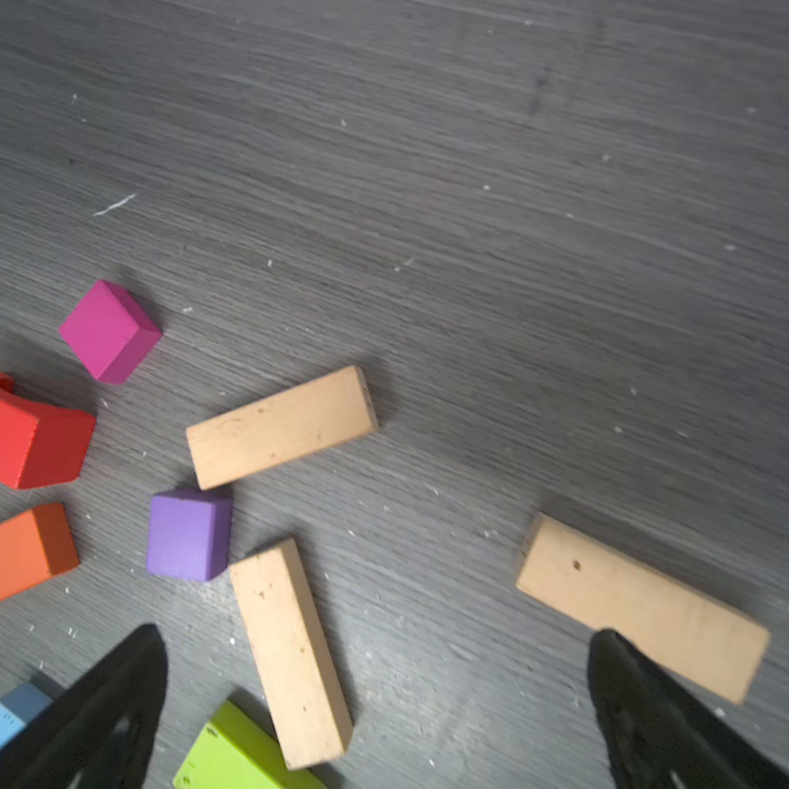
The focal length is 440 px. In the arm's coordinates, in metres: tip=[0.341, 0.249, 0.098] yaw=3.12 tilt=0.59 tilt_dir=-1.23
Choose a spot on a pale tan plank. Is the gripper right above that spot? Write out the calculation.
Pale tan plank: at (319, 415)
Going straight down, the gripper lands at: (424, 551)
Gap right in the picture ≈ -0.037 m
Gap up in the picture ≈ 0.049 m
Picture right, in the arm's axes = (cos(yaw), sin(yaw)) = (cos(3.12), sin(3.12)) = (-1.000, 0.022)
Picture up, in the arm's axes = (-sin(yaw), cos(yaw)) = (-0.022, -1.000)
Move = gap right * picture right + gap up * picture up = -0.037 * (-1.000, 0.022) + 0.049 * (-0.022, -1.000) = (0.036, -0.050) m
Target = tip + move = (0.341, 0.249) + (0.036, -0.050) = (0.377, 0.199) m
Distance to move = sqrt(0.036^2 + (-0.050)^2) = 0.062 m
Lined up (within 0.02 m)? 0.062 >= 0.02, so no
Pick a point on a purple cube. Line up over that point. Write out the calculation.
Purple cube: at (191, 516)
Going straight down, the gripper lands at: (424, 551)
Gap right in the picture ≈ -0.091 m
Gap up in the picture ≈ 0.012 m
Picture right, in the arm's axes = (cos(yaw), sin(yaw)) = (cos(3.12), sin(3.12)) = (-1.000, 0.022)
Picture up, in the arm's axes = (-sin(yaw), cos(yaw)) = (-0.022, -1.000)
Move = gap right * picture right + gap up * picture up = -0.091 * (-1.000, 0.022) + 0.012 * (-0.022, -1.000) = (0.091, -0.014) m
Target = tip + move = (0.341, 0.249) + (0.091, -0.014) = (0.432, 0.235) m
Distance to move = sqrt(0.091^2 + (-0.014)^2) = 0.092 m
Lined up already (within 0.02 m)? 0.092 >= 0.02, so no
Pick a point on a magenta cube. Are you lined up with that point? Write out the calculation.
Magenta cube: at (108, 330)
Going straight down, the gripper lands at: (424, 551)
Gap right in the picture ≈ -0.130 m
Gap up in the picture ≈ 0.084 m
Picture right, in the arm's axes = (cos(yaw), sin(yaw)) = (cos(3.12), sin(3.12)) = (-1.000, 0.022)
Picture up, in the arm's axes = (-sin(yaw), cos(yaw)) = (-0.022, -1.000)
Move = gap right * picture right + gap up * picture up = -0.130 * (-1.000, 0.022) + 0.084 * (-0.022, -1.000) = (0.128, -0.087) m
Target = tip + move = (0.341, 0.249) + (0.128, -0.087) = (0.469, 0.162) m
Distance to move = sqrt(0.128^2 + (-0.087)^2) = 0.155 m
Lined up (within 0.02 m)? 0.155 >= 0.02, so no
